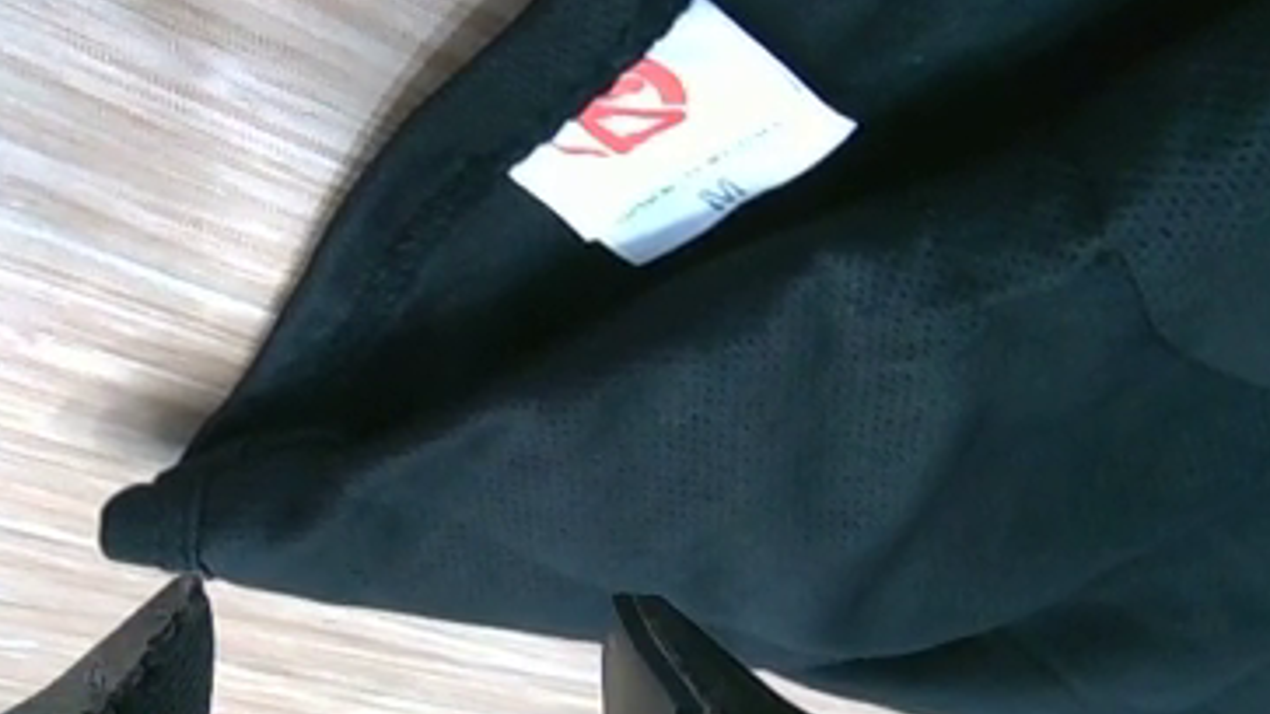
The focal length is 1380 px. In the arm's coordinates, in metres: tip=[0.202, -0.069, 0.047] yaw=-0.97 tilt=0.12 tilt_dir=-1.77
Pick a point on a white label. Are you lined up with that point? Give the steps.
White label: at (704, 124)
Spot straight below the gripper: (392, 346)
Offset right in the image ~ 0.033 m
Offset up in the image ~ 0.036 m
Image right, in the arm's axes = (cos(yaw), sin(yaw)) = (cos(-0.97), sin(-0.97)) = (0.565, -0.825)
Image up, in the arm's axes = (-sin(yaw), cos(yaw)) = (0.825, 0.565)
Move = offset right * image right + offset up * image up = 0.033 * (0.565, -0.825) + 0.036 * (0.825, 0.565) = (0.048, -0.007) m
New position = tip + move = (0.202, -0.069) + (0.048, -0.007) = (0.250, -0.076) m
Length of the move = sqrt(0.048**2 + (-0.007)**2) = 0.049 m
Lined up (within 0.02 m)? 0.049 >= 0.02, so no
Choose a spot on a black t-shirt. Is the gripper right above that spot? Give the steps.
Black t-shirt: at (1110, 421)
Spot straight below the gripper: (392, 346)
Offset right in the image ~ 0.096 m
Offset up in the image ~ -0.016 m
Image right, in the arm's axes = (cos(yaw), sin(yaw)) = (cos(-0.97), sin(-0.97)) = (0.565, -0.825)
Image up, in the arm's axes = (-sin(yaw), cos(yaw)) = (0.825, 0.565)
Move = offset right * image right + offset up * image up = 0.096 * (0.565, -0.825) + (-0.016) * (0.825, 0.565) = (0.041, -0.088) m
New position = tip + move = (0.202, -0.069) + (0.041, -0.088) = (0.243, -0.157) m
Length of the move = sqrt(0.041**2 + (-0.088)**2) = 0.097 m
Lined up (within 0.02 m)? 0.097 >= 0.02, so no
